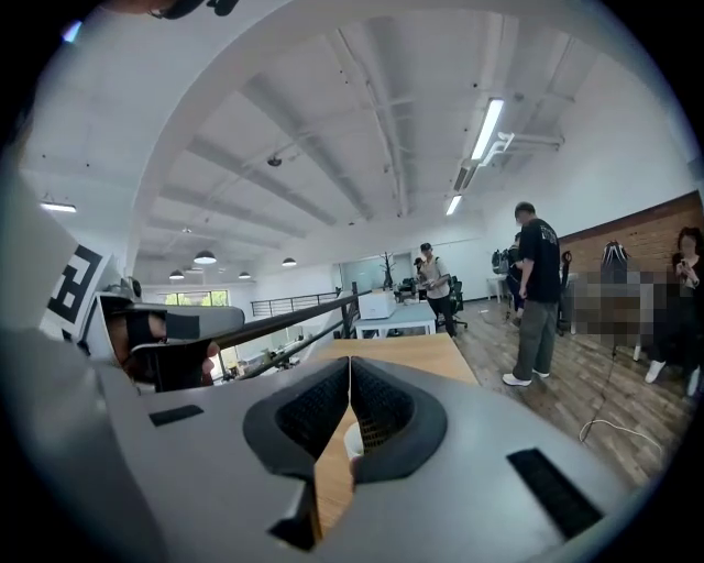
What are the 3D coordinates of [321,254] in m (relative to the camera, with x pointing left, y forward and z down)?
(1.222, 6.398, -0.949)

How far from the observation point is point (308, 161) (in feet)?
8.845

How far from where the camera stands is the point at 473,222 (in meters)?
4.554

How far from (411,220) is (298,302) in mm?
5264

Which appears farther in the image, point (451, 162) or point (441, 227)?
point (441, 227)

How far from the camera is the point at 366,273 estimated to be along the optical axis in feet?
21.016

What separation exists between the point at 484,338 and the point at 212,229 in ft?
23.778

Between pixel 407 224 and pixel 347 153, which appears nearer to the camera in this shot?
pixel 347 153

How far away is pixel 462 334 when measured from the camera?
2.491 metres

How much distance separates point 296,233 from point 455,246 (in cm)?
567.9

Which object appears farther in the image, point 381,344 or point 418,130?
point 418,130

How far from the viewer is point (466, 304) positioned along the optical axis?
4.483 m

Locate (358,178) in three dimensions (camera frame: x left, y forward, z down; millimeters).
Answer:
(-117, 3472, -2296)

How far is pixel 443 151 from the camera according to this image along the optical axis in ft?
8.039

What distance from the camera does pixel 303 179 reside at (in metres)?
3.365

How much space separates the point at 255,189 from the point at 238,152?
1201mm

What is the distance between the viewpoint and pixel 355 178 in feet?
11.381

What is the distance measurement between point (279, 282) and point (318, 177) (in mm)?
4641

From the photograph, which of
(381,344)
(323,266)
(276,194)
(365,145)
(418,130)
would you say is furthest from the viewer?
(323,266)

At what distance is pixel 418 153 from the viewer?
258.5 cm

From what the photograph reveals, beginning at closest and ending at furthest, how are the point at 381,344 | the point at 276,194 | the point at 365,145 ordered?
the point at 381,344, the point at 365,145, the point at 276,194

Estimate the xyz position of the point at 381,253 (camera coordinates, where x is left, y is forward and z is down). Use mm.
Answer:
(-1004, 5823, -902)

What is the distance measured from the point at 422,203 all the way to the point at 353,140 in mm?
3281
